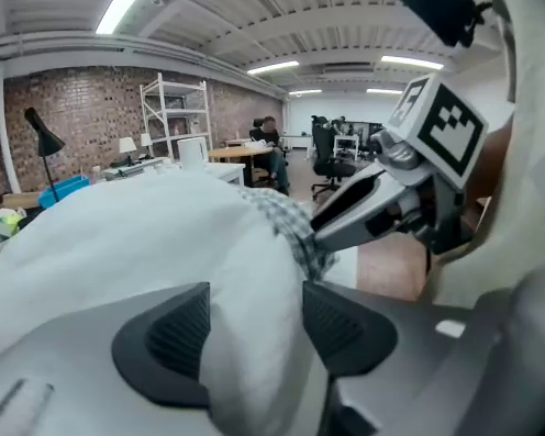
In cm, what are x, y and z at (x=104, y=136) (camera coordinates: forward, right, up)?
(154.4, -242.4, 115.5)

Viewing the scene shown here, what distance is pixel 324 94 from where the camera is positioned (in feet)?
16.70

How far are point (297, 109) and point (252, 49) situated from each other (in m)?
3.06

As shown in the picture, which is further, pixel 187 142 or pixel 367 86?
pixel 367 86

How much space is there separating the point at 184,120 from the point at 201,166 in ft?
9.08

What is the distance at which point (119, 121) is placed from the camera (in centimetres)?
165.9

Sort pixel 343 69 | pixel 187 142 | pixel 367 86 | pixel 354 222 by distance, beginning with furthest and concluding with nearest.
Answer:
1. pixel 367 86
2. pixel 343 69
3. pixel 187 142
4. pixel 354 222

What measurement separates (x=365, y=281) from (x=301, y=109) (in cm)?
613.2

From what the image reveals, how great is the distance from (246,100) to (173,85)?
3134 millimetres

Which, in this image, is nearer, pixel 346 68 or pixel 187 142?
pixel 187 142

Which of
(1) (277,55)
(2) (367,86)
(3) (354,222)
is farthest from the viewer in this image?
(2) (367,86)

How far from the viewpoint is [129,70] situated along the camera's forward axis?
1.46 metres

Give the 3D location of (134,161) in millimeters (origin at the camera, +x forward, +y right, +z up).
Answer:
(1663, -1789, 711)

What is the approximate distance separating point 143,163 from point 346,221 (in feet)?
8.00

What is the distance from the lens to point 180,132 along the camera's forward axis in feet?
8.95

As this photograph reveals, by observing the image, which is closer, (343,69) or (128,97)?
(128,97)

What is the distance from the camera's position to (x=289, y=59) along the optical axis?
314.8cm

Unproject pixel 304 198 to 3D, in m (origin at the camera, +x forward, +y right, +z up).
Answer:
(2.525, 0.498, 0.298)

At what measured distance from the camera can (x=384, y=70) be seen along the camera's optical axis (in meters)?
3.49

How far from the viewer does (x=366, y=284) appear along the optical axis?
4.422ft

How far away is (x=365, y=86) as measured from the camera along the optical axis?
15.093 ft

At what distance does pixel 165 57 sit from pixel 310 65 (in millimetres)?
3933

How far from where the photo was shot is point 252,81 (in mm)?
4037
